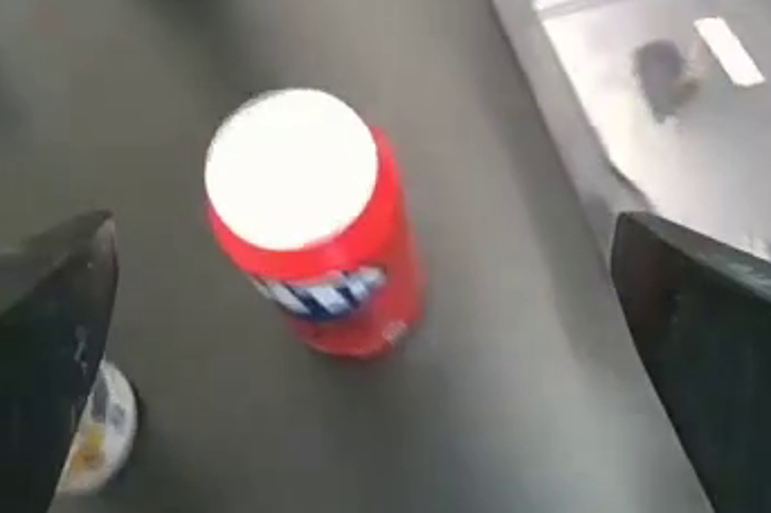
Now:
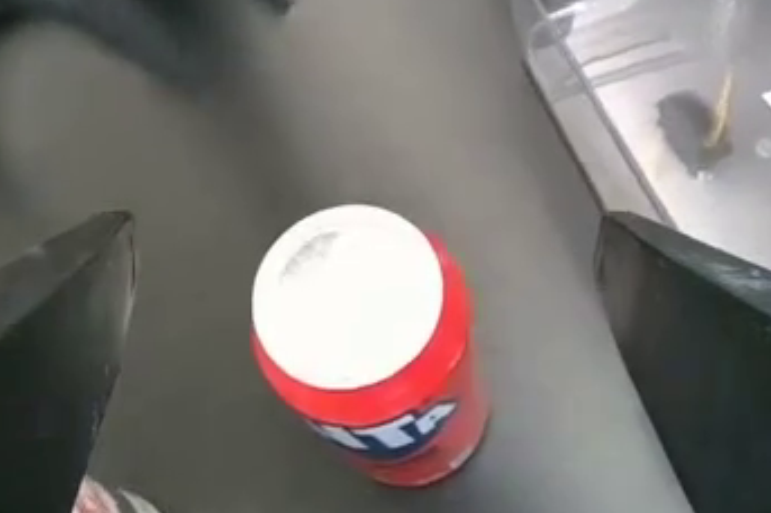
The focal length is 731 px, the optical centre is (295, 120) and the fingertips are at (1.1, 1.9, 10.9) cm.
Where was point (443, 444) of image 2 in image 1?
[377, 315]
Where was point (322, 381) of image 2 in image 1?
[266, 242]
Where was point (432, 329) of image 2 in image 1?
[367, 200]
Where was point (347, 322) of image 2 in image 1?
[290, 189]
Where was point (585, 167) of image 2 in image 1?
[533, 90]
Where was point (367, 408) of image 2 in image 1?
[305, 268]
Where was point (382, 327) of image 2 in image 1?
[321, 194]
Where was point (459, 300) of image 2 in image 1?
[392, 174]
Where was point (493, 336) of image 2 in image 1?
[429, 217]
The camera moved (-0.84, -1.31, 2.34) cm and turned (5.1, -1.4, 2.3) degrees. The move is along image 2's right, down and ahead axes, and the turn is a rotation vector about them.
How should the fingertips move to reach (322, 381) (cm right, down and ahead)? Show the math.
In image 1: (266, 242)
Lens distortion: small
With the camera's turn undone = (266, 242) rotated by (-5.1, 1.4, -2.3) degrees = (290, 311)
Shift in y = 311 − 381 = -70 px
Pixels from centre = 311 − 120 = 191 px
Depth = (focal length × move down − pixels from centre × move ahead) ÷ shift = (731 × (-1.31) − 191 × 2.34) ÷ (-70) = (-957.61 − 446.94) ÷ (-70) = -1404.55 ÷ (-70) = 20.1 cm
Right of the camera = (x − centre x) × depth ÷ focal length = (322 − 295) × 20.1 ÷ 731 = 0.7 cm
Down from the camera = (y − centre y) × depth ÷ focal length = (381 − 120) × 20.1 ÷ 731 = 7.2 cm
From the fingertips = (right, down, depth) − fingertips = (0.7, 7.2, 20.1) − (1.1, 1.9, 10.9) = (-0.4, 5.3, 9.2) cm
Between the fingers? no
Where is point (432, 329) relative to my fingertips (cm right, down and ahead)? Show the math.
In image 1: (367, 200)
Lens distortion: small
With the camera's turn undone = (367, 200) rotated by (-5.1, 1.4, -2.3) degrees = (391, 264)
Shift in y = 264 − 329 = -65 px
Pixels from centre = 264 − 120 = 144 px
Depth = (focal length × move down − pixels from centre × move ahead) ÷ shift = (731 × (-1.31) − 144 × 2.34) ÷ (-65) = (-957.61 − 336.96) ÷ (-65) = -1294.57 ÷ (-65) = 19.9 cm
Right of the camera = (x − centre x) × depth ÷ focal length = (432 − 295) × 19.9 ÷ 731 = 3.7 cm
Down from the camera = (y − centre y) × depth ÷ focal length = (329 − 120) × 19.9 ÷ 731 = 5.7 cm
From the fingertips = (right, down, depth) − fingertips = (3.7, 5.7, 19.9) − (1.1, 1.9, 10.9) = (2.6, 3.8, 9.0) cm
Between the fingers? no
